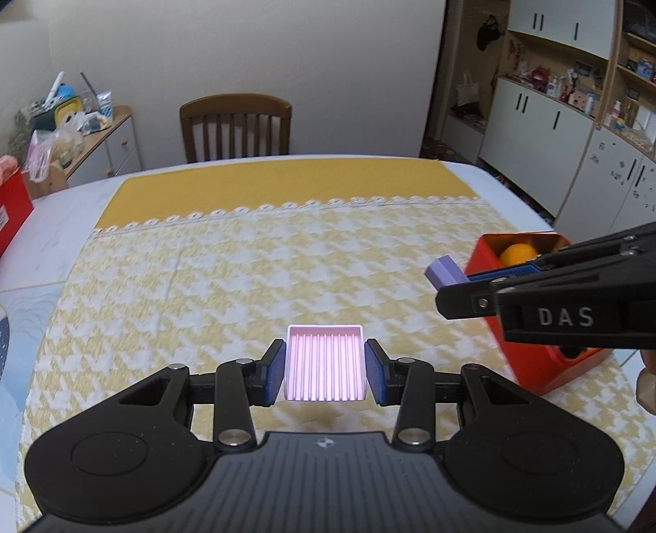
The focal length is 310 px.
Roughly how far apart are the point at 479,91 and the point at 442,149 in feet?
2.62

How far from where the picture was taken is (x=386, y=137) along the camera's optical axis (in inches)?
51.08

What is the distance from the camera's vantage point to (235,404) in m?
0.07

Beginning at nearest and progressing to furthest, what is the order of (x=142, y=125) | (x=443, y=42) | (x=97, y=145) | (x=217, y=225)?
(x=217, y=225) < (x=97, y=145) < (x=142, y=125) < (x=443, y=42)

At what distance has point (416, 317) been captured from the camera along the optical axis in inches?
12.16

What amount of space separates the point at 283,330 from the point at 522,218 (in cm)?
49.4

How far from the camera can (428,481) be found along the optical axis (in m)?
0.05

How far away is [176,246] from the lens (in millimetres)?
365

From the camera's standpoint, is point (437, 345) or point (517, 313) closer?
point (517, 313)

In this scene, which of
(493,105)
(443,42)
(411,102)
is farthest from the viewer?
(443,42)

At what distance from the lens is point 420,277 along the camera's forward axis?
0.35 meters

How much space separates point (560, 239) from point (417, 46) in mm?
1138

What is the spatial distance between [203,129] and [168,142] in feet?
0.54

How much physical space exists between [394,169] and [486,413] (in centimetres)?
57.0

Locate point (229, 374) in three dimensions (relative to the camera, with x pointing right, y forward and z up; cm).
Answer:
(-3.1, 9.2, -3.2)

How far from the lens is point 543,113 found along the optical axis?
1.58 m

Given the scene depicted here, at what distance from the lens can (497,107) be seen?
200.3cm

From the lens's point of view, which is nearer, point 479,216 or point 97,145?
point 479,216

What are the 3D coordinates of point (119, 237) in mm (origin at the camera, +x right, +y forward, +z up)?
(-300, 372, 52)

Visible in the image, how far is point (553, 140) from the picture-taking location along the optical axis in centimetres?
157.2

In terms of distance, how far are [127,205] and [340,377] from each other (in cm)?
48.0

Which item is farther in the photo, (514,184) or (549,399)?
(514,184)

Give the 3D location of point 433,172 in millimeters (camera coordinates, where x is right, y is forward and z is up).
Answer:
(224, 583, 207)
